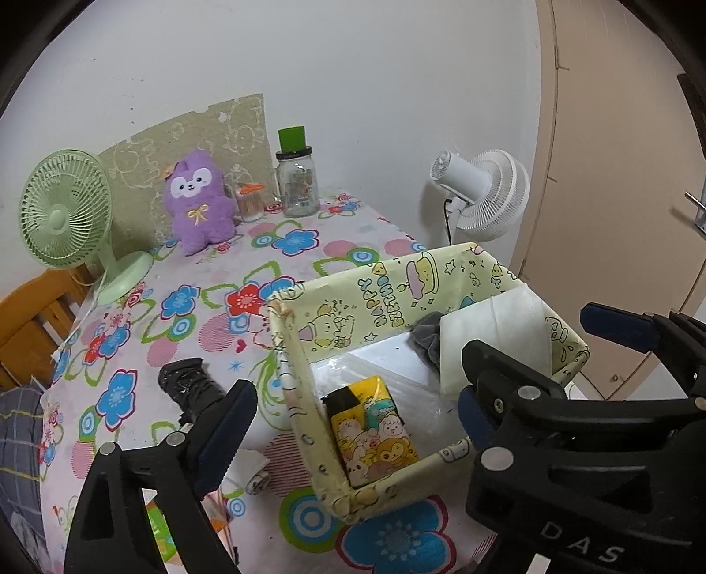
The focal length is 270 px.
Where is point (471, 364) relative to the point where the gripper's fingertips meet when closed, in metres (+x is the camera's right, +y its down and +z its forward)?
(0.047, -0.012, -0.030)

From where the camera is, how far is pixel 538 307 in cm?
16.0

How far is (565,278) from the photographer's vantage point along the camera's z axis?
3.019ft

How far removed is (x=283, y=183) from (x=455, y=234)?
0.502m

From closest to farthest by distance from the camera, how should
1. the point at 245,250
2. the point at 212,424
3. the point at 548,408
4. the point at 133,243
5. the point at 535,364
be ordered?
1. the point at 548,408
2. the point at 212,424
3. the point at 535,364
4. the point at 245,250
5. the point at 133,243

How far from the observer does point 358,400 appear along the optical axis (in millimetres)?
187

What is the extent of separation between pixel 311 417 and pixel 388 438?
6.0cm

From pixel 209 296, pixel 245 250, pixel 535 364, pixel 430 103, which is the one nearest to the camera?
pixel 535 364

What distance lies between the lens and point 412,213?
0.825 m

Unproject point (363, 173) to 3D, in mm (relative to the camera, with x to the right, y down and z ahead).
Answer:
(21, -365, 671)

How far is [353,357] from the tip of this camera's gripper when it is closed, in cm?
12.1

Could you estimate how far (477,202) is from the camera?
654mm

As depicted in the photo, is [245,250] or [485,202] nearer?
[245,250]

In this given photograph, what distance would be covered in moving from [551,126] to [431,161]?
1.965 ft

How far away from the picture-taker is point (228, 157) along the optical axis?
0.496m

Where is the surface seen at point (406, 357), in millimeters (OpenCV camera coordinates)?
(48, 47, 255)

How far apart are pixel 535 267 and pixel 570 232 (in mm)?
280

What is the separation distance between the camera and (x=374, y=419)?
0.177m

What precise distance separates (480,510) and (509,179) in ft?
2.399

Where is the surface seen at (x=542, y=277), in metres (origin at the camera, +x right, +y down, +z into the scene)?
(0.868, -0.146, 1.041)

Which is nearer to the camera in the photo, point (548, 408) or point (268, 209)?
point (548, 408)

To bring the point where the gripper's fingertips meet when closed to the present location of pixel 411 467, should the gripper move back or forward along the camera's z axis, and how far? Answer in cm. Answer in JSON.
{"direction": "back", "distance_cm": 2.6}

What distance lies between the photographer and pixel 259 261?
0.414 m

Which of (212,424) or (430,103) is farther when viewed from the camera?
(430,103)

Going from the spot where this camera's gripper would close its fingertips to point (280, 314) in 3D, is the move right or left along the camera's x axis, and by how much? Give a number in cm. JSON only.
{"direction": "left", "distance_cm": 5.3}

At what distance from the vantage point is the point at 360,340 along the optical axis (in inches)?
9.87

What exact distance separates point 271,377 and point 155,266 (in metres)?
0.414
